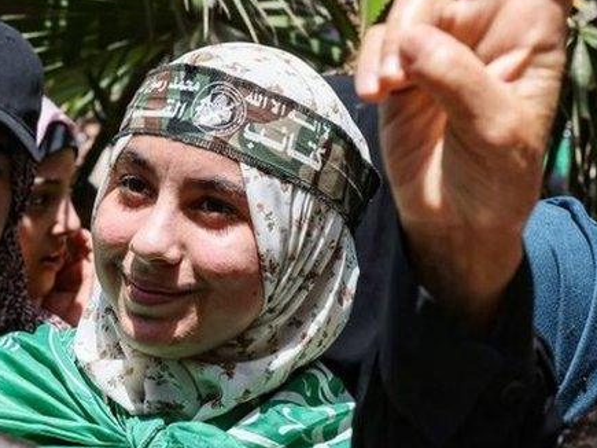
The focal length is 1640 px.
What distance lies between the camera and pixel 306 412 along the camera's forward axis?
77.4 inches

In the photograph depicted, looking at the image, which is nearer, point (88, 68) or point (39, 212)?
point (39, 212)

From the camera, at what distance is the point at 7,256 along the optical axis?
2636 millimetres

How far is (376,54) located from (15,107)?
1.30 metres

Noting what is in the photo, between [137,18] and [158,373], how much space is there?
2164 mm

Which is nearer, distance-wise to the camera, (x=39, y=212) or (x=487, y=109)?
(x=487, y=109)

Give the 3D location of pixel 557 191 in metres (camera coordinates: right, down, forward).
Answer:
(0.83, -0.10, 5.28)

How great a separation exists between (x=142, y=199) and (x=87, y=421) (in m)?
0.27

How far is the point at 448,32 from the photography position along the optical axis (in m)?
1.28

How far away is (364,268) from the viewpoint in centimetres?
209

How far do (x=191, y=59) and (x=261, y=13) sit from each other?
1.68 m

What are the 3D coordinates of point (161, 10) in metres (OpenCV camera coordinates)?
(-0.33, -0.52, 3.96)

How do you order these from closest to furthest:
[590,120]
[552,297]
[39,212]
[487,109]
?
1. [487,109]
2. [552,297]
3. [39,212]
4. [590,120]

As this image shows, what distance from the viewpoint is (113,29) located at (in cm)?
406

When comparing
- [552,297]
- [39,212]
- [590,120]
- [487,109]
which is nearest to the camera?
[487,109]

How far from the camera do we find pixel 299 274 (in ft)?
6.51

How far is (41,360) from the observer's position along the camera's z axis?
2044 mm

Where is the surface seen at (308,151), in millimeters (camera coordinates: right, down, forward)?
(11, -86, 1963)

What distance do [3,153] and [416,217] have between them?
53.5 inches

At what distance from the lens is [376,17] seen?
129 inches

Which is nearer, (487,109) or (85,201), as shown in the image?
(487,109)

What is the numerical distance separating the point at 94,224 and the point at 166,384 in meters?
0.21

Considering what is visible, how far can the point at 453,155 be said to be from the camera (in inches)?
49.5
